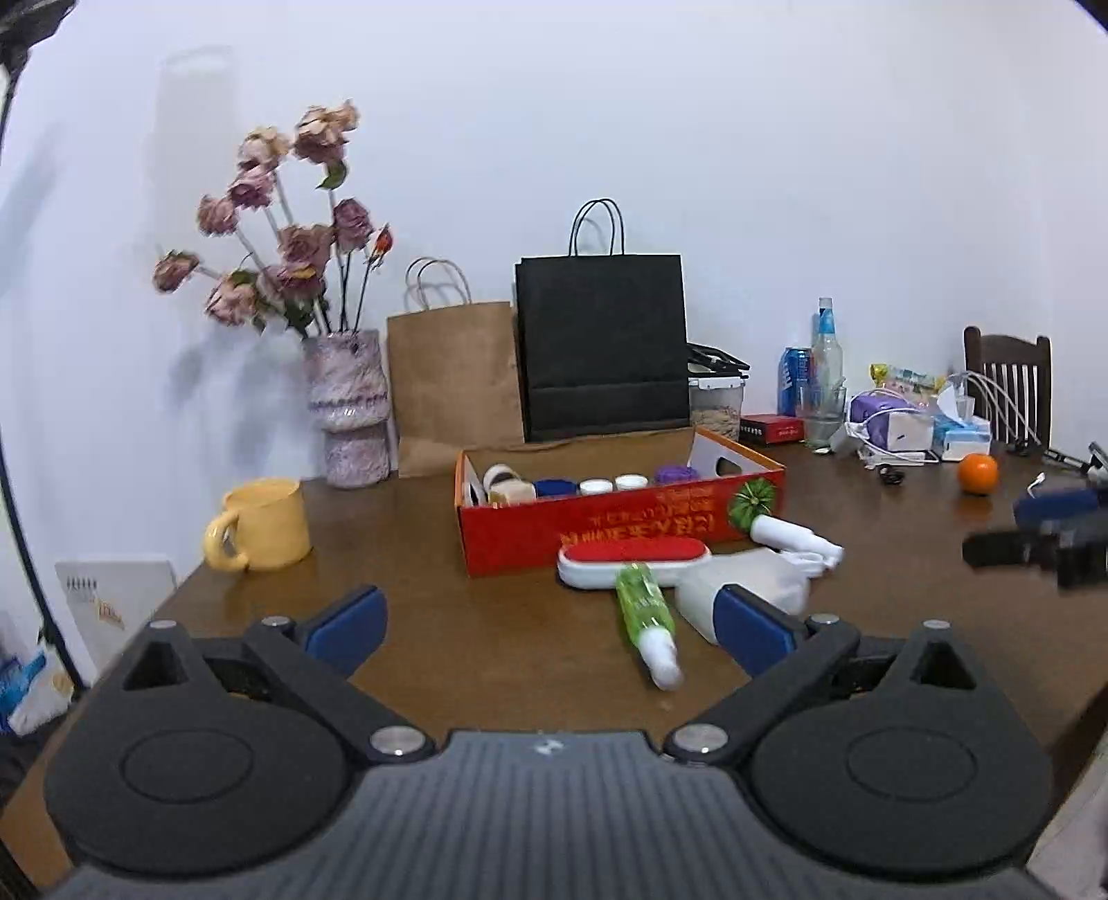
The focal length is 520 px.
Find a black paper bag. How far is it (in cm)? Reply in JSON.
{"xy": [602, 323], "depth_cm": 76.6}
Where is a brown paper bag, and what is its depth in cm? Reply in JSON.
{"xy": [451, 357], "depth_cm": 79.5}
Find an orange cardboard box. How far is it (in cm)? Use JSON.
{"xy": [502, 538], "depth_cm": 46.1}
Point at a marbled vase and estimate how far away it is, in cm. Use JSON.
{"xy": [347, 388], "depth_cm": 72.4}
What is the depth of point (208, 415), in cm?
81.5
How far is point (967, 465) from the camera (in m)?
0.547
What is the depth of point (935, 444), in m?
0.700
